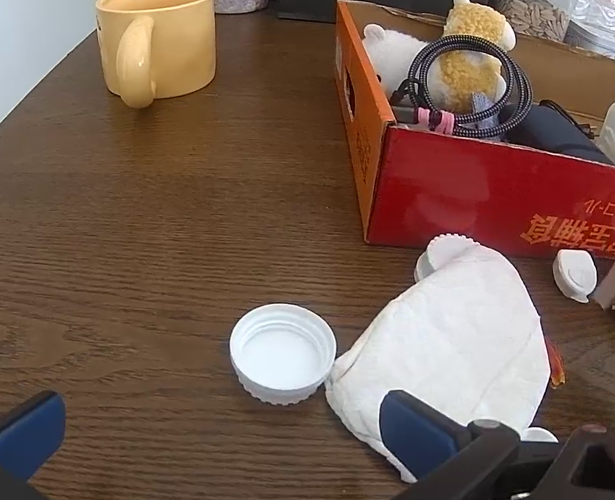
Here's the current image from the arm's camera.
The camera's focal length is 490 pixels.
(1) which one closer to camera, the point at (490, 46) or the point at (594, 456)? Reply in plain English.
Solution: The closer one is the point at (594, 456).
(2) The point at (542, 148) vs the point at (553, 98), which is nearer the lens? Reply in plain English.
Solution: It's the point at (542, 148).
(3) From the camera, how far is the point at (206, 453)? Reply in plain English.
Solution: Somewhere near 0.169 meters.
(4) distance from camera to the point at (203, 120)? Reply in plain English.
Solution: The depth is 0.346 meters.
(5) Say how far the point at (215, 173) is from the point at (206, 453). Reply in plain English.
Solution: They're about 0.180 meters apart.
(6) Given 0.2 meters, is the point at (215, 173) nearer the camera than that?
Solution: No.
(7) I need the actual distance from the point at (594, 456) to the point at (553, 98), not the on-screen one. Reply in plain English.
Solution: I get 0.440 meters.
